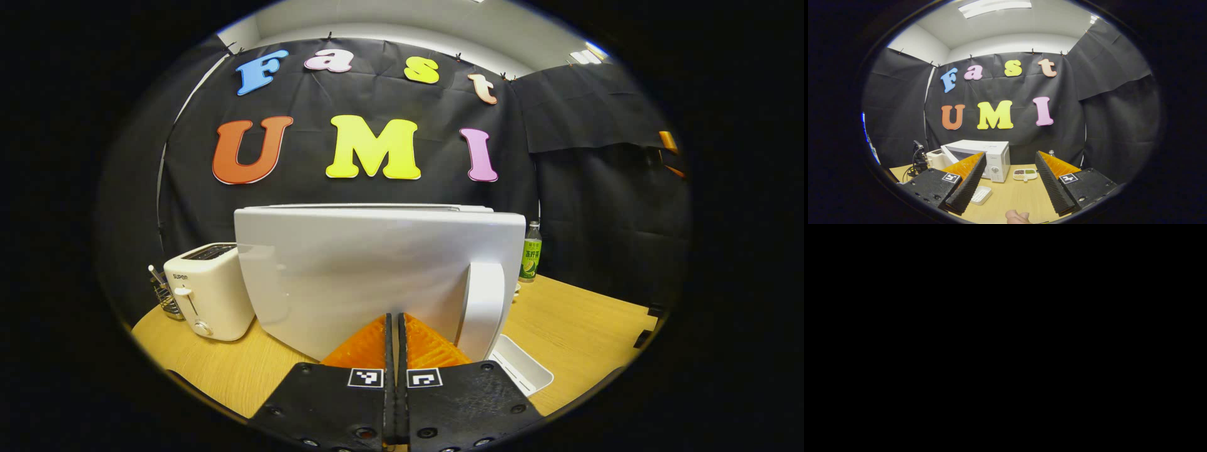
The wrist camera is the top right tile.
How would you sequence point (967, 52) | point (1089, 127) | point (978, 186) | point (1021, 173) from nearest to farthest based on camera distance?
point (978, 186) < point (1021, 173) < point (1089, 127) < point (967, 52)

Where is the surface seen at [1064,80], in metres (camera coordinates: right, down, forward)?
(0.585, -0.399, 0.869)

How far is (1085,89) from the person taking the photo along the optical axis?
71.3cm

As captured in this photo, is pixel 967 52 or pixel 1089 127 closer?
pixel 1089 127

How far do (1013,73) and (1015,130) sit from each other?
2.124 feet

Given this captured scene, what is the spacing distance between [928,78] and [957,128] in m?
0.868

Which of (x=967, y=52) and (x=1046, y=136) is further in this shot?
(x=967, y=52)

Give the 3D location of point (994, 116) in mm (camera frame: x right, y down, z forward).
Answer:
(-131, 31, 926)

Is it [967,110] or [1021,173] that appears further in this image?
[967,110]

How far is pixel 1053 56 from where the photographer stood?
918 mm

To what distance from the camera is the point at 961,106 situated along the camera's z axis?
0.948 m

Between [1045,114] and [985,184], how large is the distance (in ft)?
2.625

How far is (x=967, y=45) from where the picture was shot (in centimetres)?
136.3

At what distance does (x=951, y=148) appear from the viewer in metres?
0.559

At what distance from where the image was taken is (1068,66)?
2.840ft

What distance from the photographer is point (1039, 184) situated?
42.5 cm

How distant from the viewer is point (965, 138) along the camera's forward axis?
0.924 m

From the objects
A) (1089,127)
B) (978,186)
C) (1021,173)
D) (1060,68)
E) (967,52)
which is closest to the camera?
(978,186)

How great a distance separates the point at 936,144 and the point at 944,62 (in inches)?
67.30

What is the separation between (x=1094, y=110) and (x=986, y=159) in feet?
3.075

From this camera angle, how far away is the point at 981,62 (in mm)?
985

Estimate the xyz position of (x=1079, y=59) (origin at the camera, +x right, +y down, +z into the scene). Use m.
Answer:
(0.730, -0.644, 0.676)

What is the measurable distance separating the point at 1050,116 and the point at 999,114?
0.474 meters
